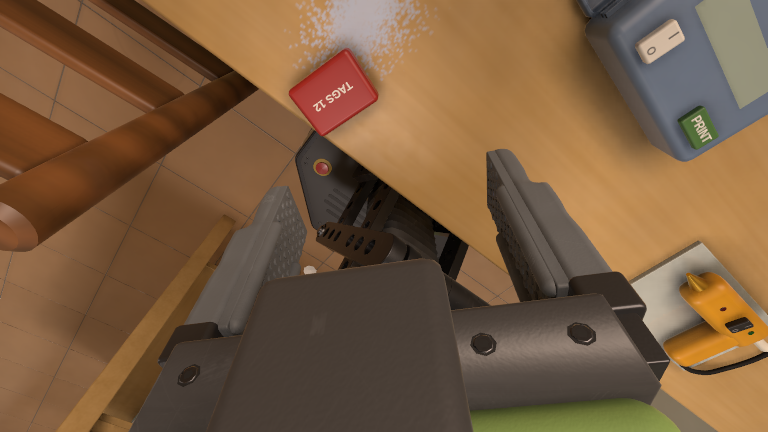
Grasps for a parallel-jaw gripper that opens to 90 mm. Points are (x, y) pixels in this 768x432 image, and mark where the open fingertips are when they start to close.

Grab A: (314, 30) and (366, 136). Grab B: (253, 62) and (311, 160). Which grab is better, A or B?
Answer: A

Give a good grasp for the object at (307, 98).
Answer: [[309, 54], [359, 125]]

